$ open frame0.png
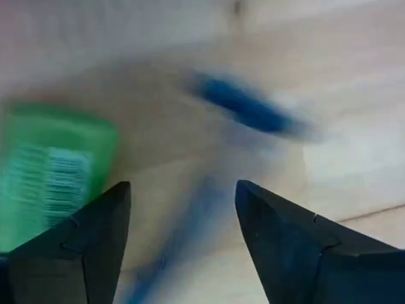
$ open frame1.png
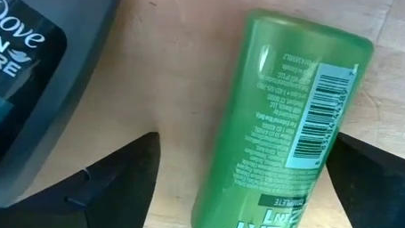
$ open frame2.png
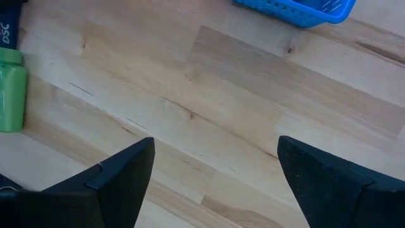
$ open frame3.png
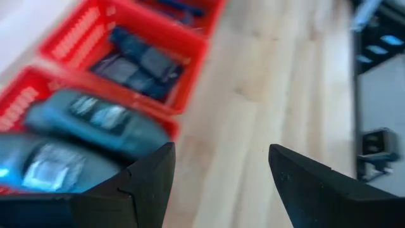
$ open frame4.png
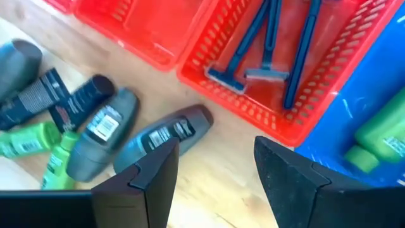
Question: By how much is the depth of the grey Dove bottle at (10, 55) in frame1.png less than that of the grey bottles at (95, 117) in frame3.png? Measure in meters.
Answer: 0.107m

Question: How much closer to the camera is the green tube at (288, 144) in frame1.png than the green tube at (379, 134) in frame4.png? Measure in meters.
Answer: 0.087m

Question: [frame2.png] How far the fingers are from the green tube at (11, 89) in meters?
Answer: about 0.277m

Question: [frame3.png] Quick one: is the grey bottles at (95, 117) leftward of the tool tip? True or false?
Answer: true

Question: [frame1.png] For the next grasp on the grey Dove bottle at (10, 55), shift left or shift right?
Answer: left

